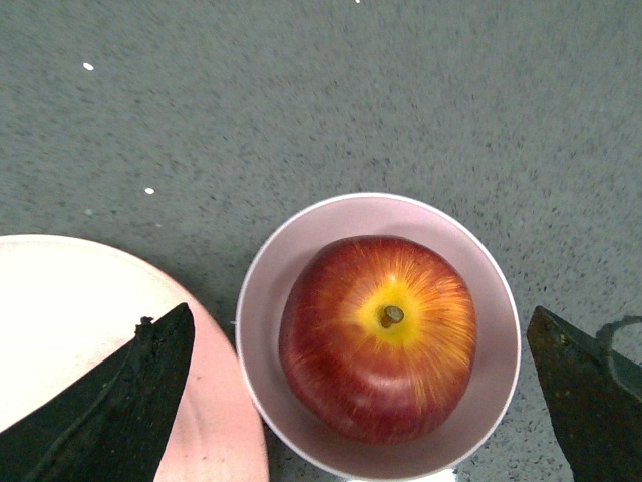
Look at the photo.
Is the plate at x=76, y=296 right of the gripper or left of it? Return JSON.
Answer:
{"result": "left"}
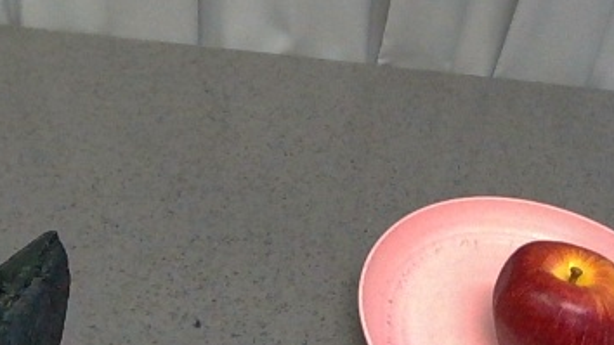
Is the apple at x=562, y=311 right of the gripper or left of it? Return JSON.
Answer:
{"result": "right"}
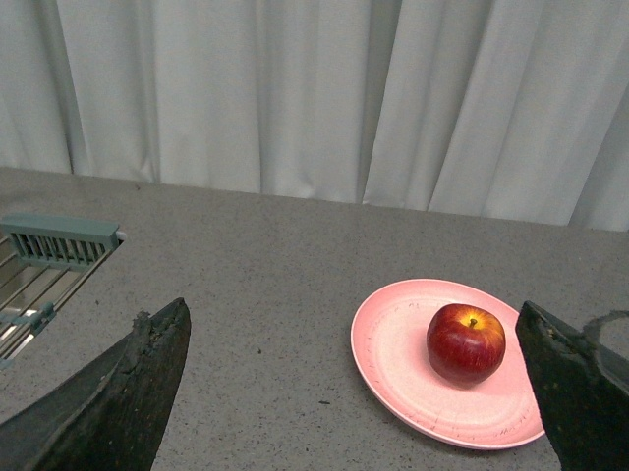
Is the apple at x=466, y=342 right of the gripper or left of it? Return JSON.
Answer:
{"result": "right"}
